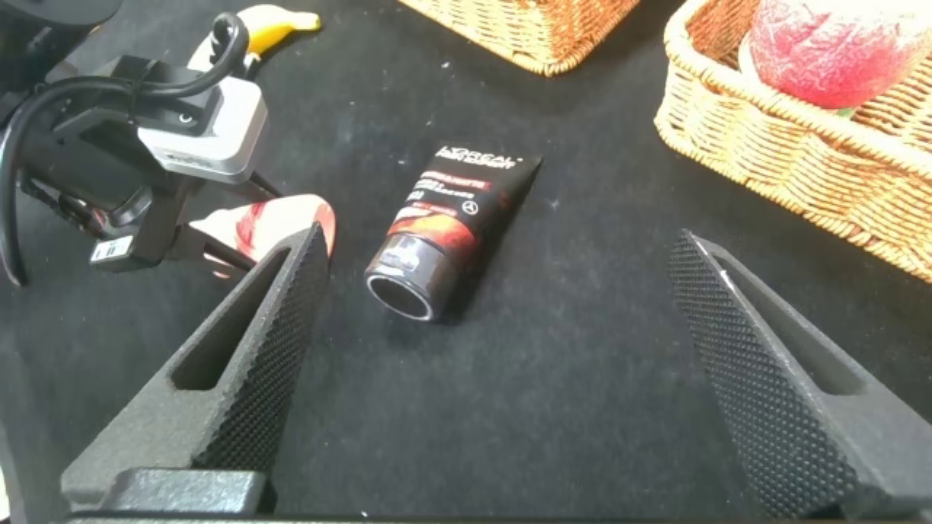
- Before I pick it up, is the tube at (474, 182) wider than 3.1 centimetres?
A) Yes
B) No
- A) Yes
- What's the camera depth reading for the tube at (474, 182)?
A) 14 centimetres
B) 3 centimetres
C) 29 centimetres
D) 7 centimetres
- C) 29 centimetres
